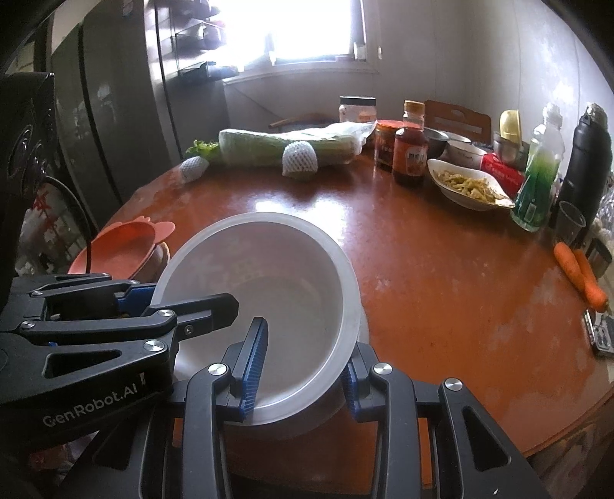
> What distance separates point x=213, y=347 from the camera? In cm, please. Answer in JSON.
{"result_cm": 13.3}
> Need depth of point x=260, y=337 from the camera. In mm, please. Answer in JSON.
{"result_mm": 100}
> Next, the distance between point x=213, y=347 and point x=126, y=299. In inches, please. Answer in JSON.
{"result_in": 2.4}
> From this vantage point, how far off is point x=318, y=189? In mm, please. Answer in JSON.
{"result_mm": 374}
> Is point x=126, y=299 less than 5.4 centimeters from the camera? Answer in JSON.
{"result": false}
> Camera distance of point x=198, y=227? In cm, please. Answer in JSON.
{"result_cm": 32.0}
